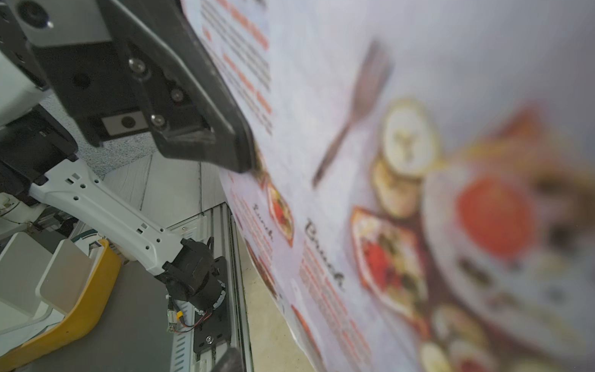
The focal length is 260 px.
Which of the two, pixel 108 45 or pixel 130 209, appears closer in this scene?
pixel 108 45

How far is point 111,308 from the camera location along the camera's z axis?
0.591 metres

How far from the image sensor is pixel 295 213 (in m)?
0.078

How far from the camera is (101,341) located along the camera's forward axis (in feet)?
1.748

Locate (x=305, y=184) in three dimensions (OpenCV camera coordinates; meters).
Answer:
(0.002, 0.000, 0.066)

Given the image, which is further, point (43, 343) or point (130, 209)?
point (43, 343)

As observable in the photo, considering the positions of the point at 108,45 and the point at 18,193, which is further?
the point at 18,193

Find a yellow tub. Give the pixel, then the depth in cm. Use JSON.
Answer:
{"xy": [84, 300], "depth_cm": 55.4}

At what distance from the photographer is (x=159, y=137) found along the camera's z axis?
12.6cm

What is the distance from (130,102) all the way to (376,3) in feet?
0.434

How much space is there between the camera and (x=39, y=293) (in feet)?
1.673

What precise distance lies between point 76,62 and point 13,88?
0.262 meters

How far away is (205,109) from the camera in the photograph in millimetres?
87

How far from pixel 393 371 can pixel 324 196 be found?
4.8cm

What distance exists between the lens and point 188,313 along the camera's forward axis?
0.507 metres

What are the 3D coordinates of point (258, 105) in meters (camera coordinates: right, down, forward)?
(-0.010, -0.020, 0.071)

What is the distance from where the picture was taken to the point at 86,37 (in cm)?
10.5

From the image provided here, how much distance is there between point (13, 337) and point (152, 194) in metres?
0.422
